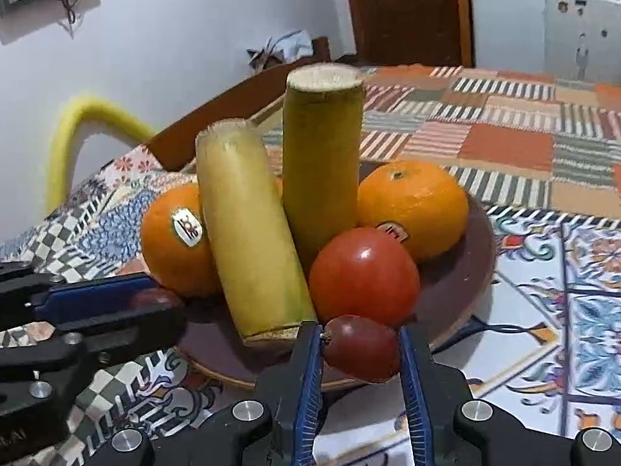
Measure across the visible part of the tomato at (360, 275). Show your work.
Physical span ~ 4.6 cm
Edges: (310, 271), (419, 280)
Span in the image = sqrt((419 - 310)**2 + (280 - 271)**2) = 109 px
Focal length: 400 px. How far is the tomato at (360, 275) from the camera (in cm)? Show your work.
Distance from the camera = focal length * physical span / span in the image = 400 * 4.6 / 109 = 16.9 cm
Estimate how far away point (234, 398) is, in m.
0.174
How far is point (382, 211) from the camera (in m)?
0.192
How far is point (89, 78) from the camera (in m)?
1.078
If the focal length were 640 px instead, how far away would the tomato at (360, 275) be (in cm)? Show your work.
Distance from the camera = focal length * physical span / span in the image = 640 * 4.6 / 109 = 27.0 cm
